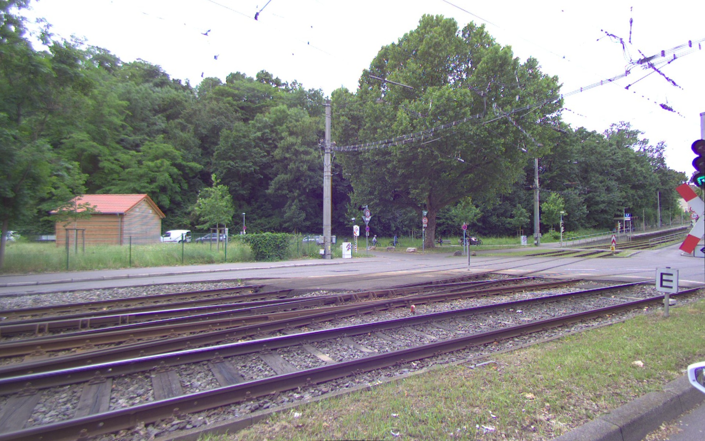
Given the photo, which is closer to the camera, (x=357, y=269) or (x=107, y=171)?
(x=357, y=269)

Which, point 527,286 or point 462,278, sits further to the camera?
point 462,278

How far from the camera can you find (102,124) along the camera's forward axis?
4910 centimetres

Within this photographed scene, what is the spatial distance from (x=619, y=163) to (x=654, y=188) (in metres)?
15.2

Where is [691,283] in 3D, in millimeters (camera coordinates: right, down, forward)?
(9918, 1696, 10675)

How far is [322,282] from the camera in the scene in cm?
1104

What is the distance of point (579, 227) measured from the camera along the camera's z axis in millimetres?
58024

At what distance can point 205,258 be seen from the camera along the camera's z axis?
69.6 ft

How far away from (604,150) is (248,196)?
62.0 meters

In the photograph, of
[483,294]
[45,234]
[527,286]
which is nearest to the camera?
[483,294]

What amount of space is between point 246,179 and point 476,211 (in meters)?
37.3

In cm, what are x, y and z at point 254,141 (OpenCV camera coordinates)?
(-1504, -1169, 5407)

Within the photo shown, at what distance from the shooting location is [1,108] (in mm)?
14169

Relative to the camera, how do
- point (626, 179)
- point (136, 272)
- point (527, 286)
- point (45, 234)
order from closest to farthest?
point (527, 286) < point (136, 272) < point (45, 234) < point (626, 179)

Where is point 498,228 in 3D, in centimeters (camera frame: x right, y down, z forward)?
(2414, 83, 6070)

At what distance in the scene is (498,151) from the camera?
3061cm

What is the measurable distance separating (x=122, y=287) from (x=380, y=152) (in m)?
29.2

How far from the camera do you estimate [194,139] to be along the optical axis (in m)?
54.4

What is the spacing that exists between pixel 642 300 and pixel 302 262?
16534 mm

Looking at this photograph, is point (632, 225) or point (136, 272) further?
point (632, 225)

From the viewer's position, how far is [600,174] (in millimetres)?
62653

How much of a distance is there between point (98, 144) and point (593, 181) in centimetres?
7457

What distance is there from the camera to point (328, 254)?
83.8 ft
